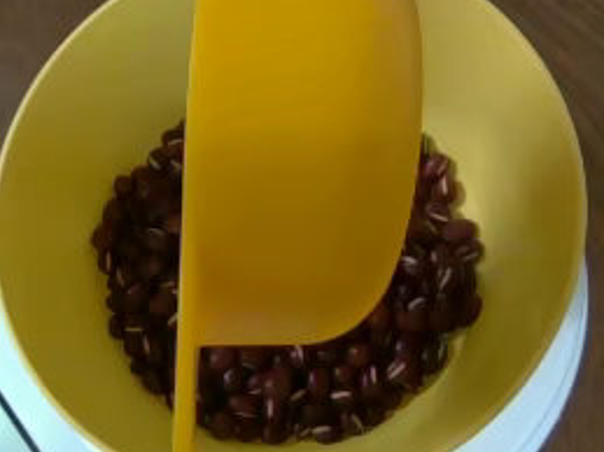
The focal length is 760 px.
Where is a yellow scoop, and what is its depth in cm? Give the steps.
Position in the image: (306, 64)
Endpoints: (184, 224), (401, 234)
Apparent size = √((401 - 184)² + (234 - 224)²) = 217 px
Actual size ≈ 3.0 cm
Distance from the camera = focal length · actual size / apparent size = 760 · 3.0 / 217 = 10.5 cm
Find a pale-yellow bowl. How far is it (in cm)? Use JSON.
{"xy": [103, 99], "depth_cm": 18.8}
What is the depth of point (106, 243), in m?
0.192
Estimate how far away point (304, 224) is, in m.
0.102
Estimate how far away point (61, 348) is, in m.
0.165
